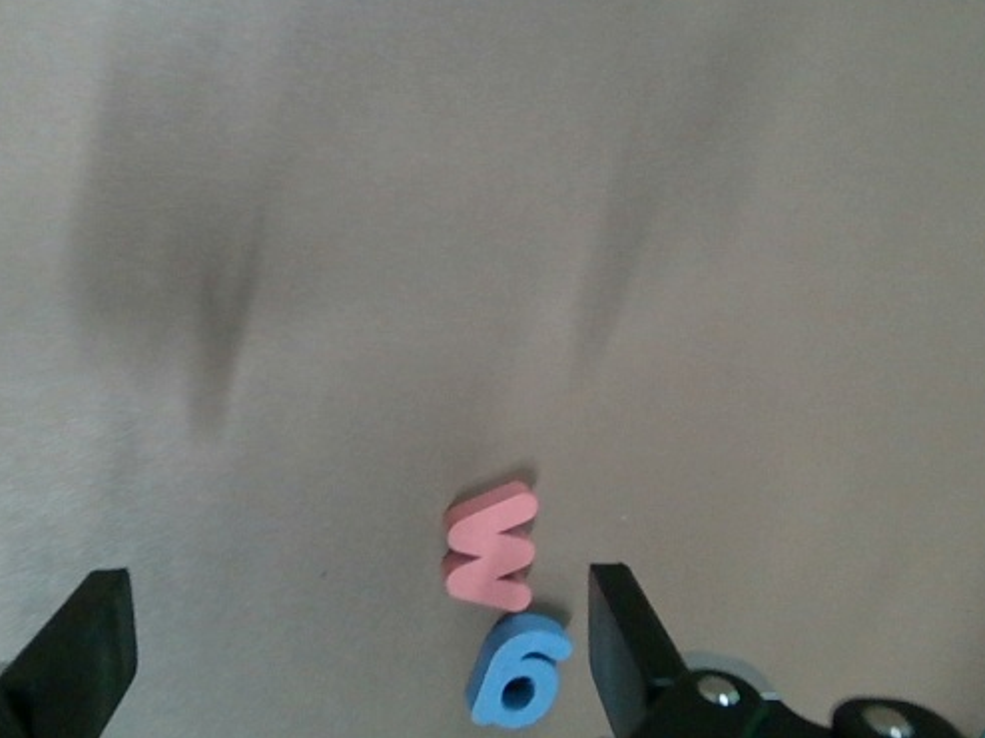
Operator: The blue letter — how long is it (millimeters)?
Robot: Around 35 mm long.
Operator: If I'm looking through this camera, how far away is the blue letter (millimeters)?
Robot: That's 217 mm.
